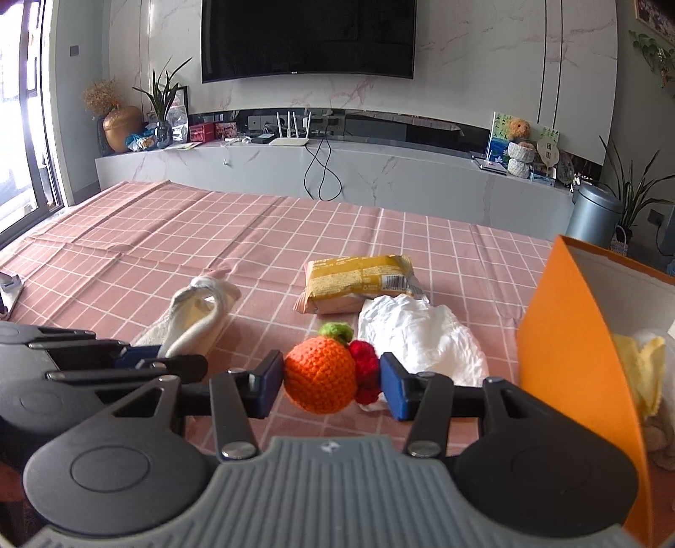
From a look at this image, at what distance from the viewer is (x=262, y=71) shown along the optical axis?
1.387 meters

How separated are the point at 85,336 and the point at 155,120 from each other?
2.284 metres

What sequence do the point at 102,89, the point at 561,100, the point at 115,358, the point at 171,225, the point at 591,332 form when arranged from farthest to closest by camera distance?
the point at 102,89, the point at 561,100, the point at 171,225, the point at 115,358, the point at 591,332

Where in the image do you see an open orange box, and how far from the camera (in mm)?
[573, 337], 153 mm

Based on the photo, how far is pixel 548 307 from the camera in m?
0.211

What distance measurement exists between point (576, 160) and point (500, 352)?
172.3 cm

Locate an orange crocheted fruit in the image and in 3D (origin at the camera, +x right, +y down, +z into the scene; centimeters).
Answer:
[320, 375], at (-0.5, 3.8, 12.8)

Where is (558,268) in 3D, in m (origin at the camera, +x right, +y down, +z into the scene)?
(0.178, -0.013, 0.203)

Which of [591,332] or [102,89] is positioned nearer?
[591,332]

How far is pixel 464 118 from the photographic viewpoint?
1366 mm

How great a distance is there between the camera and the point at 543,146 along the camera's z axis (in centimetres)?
123.9

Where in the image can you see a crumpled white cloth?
(417, 333)

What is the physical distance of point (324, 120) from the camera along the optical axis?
1.544 m

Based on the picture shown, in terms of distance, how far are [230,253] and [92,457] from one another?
380 mm

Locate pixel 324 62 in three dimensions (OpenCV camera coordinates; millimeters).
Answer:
(-43, -1116, 1299)

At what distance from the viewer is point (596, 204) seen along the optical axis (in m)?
0.979

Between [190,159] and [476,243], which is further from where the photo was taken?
[190,159]

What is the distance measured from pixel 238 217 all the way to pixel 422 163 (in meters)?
1.110

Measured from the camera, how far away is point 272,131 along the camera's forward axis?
1.651m

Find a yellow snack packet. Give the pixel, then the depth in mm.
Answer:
(358, 282), 291 mm

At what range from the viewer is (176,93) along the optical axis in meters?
1.599
